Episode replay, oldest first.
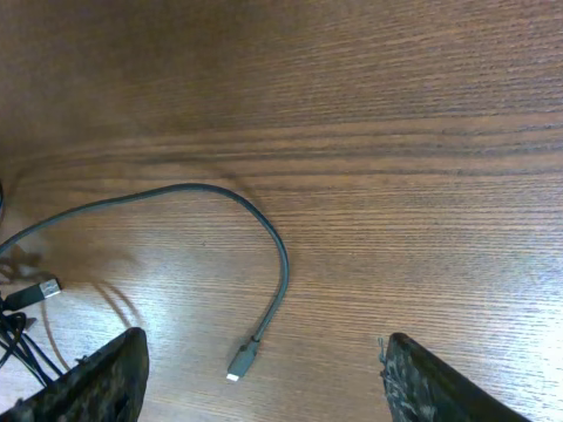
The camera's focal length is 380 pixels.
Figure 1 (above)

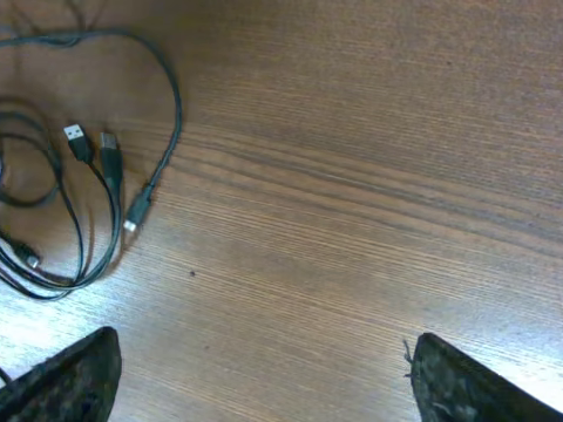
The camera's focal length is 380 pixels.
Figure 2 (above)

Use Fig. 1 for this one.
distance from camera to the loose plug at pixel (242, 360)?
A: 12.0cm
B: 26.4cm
B

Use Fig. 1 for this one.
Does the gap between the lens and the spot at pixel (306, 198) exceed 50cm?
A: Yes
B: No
B

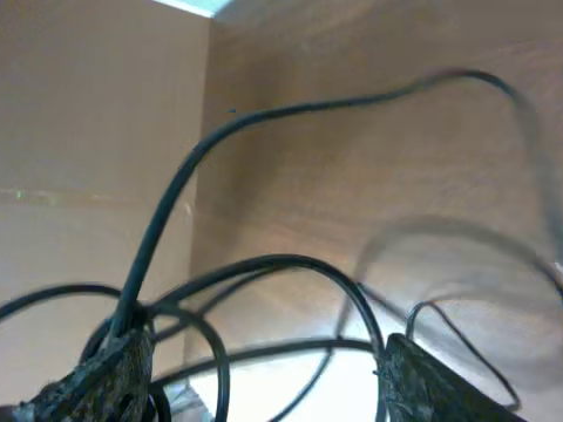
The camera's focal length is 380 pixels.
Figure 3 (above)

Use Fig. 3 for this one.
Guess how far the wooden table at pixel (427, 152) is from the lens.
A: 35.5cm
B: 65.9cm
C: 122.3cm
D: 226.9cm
A

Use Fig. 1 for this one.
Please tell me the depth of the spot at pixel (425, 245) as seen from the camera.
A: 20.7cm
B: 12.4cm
A

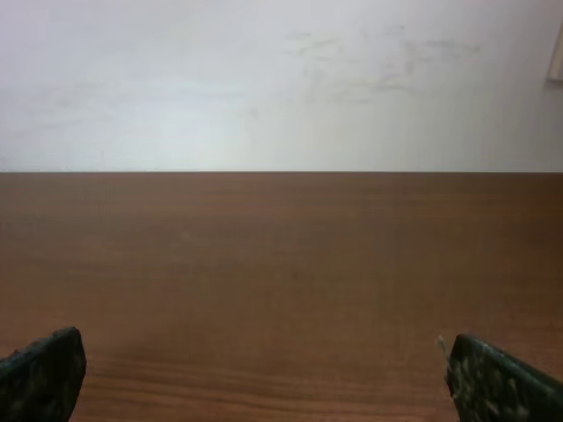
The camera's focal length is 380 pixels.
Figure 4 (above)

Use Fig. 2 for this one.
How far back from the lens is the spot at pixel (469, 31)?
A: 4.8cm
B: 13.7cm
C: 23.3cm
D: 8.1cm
C

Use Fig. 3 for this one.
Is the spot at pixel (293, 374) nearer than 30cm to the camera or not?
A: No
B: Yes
A

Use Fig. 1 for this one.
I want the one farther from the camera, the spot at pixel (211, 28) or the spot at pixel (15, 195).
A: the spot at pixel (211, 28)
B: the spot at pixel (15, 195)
B

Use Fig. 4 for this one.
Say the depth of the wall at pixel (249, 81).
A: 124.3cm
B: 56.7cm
B

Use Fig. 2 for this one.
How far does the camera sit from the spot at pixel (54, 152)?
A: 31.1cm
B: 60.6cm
A

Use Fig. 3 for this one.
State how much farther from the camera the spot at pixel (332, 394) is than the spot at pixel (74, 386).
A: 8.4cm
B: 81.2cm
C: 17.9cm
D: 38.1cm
D

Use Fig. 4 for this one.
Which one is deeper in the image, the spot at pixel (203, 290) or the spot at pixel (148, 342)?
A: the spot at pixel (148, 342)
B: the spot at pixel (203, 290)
B

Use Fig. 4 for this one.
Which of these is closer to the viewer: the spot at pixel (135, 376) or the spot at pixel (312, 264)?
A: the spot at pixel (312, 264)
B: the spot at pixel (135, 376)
B

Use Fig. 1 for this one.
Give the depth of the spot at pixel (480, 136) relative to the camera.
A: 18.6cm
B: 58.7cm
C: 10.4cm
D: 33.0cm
A

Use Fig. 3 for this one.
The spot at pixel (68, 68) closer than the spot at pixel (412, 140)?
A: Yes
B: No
B

